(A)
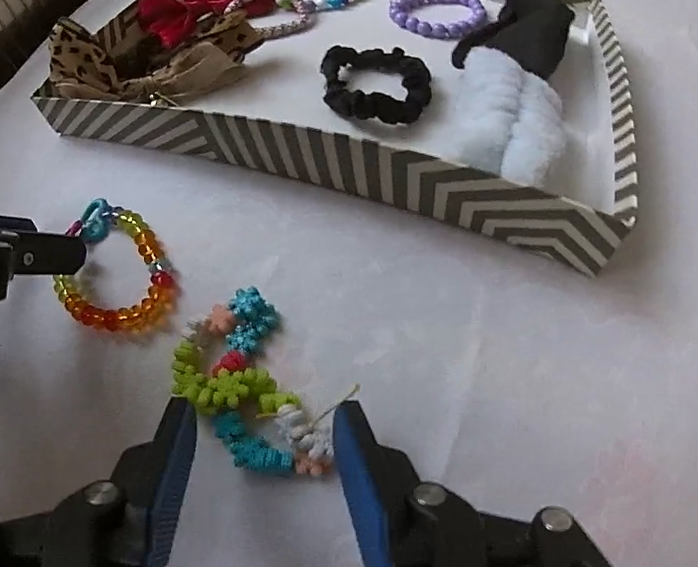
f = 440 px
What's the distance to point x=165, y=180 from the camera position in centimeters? 20.1 cm
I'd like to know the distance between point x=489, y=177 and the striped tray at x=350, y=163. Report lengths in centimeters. 5.5 cm
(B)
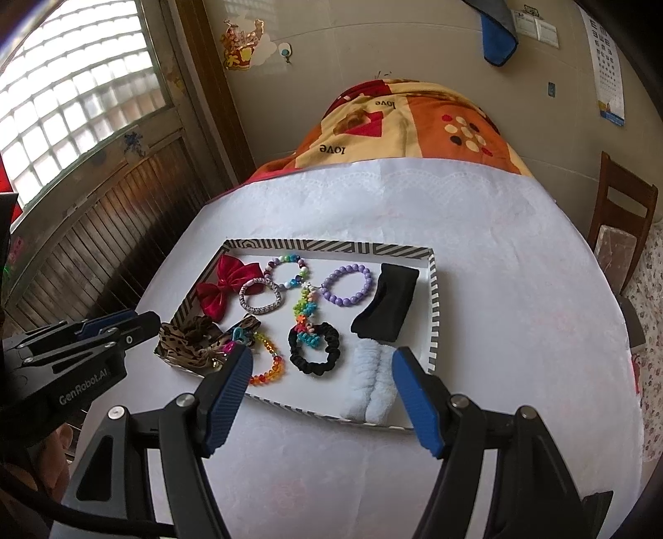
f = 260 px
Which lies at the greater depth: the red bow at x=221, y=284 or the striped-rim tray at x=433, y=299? the red bow
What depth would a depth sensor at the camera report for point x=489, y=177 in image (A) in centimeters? 14.1 cm
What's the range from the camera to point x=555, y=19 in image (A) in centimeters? 19.4 cm
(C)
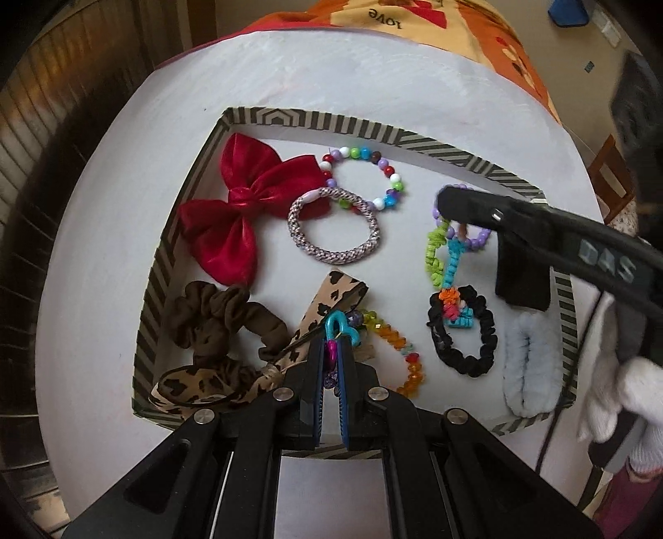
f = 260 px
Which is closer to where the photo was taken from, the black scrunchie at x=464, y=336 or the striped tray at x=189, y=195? the striped tray
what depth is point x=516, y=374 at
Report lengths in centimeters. 14.9 cm
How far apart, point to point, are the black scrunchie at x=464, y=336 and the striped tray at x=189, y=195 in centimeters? 21.7 cm
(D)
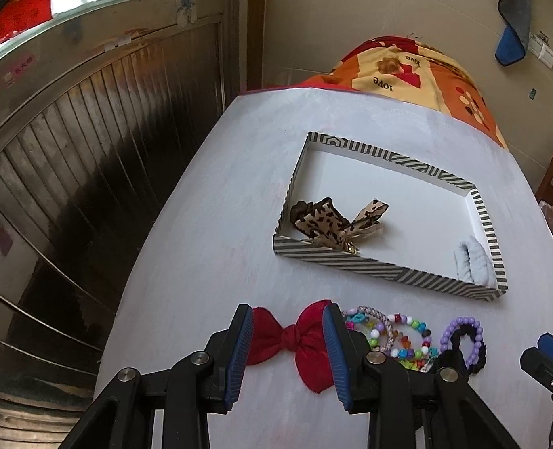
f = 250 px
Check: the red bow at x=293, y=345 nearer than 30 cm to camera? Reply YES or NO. YES
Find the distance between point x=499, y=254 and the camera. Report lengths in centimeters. 25.7 cm
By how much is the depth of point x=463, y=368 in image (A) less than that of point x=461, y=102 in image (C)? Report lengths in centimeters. 8.0 cm
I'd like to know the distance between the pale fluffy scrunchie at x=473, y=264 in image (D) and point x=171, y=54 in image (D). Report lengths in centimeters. 61.4 cm
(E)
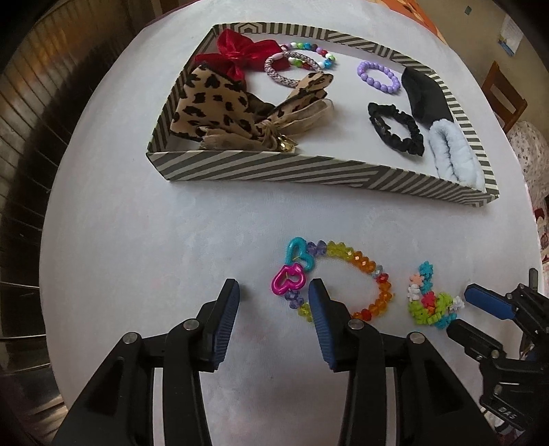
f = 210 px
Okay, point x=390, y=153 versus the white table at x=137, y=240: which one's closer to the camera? the white table at x=137, y=240
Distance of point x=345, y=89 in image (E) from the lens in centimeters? 18.1 cm
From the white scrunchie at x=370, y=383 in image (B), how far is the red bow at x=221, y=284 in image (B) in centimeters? 25.8 cm
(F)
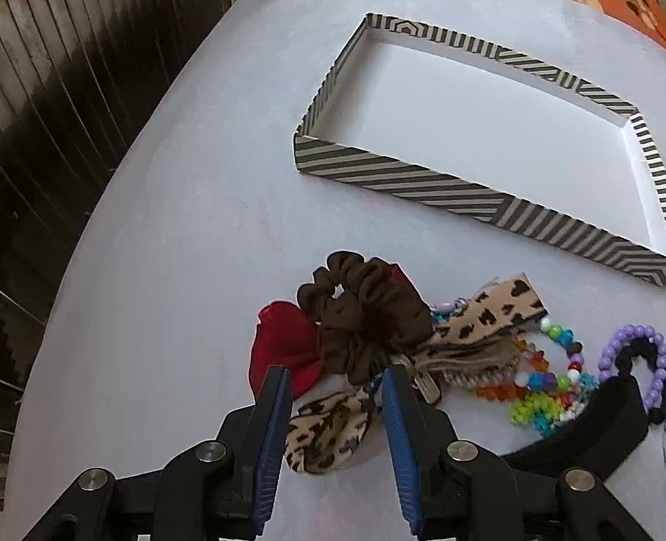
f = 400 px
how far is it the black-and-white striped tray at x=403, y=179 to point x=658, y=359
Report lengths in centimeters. 23.1 cm
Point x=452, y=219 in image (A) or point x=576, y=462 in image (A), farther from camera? point x=452, y=219 in image (A)
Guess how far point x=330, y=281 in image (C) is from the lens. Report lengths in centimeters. 14.9 cm
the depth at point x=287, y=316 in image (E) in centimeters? 12.4 cm
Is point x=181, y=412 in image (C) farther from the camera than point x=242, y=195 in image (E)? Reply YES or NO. NO
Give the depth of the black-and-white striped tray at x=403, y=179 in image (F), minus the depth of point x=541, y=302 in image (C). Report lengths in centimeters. 9.9 cm
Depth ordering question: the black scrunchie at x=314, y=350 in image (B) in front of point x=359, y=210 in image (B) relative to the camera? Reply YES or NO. YES
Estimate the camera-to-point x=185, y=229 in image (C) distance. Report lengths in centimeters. 13.8 cm
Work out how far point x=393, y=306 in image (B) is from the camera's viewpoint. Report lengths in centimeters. 26.4 cm
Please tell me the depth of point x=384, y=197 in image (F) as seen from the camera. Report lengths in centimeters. 27.4 cm
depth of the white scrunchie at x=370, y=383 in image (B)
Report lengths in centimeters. 20.9 cm
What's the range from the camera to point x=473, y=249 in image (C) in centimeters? 19.3 cm
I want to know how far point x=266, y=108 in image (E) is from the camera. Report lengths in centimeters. 13.8 cm
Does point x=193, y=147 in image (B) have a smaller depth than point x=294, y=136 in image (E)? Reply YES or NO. NO
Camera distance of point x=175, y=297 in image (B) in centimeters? 39.0 cm
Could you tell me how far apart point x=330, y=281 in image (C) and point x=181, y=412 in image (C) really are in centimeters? 10.5 cm
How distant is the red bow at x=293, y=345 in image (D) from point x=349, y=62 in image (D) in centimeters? 71.2 cm
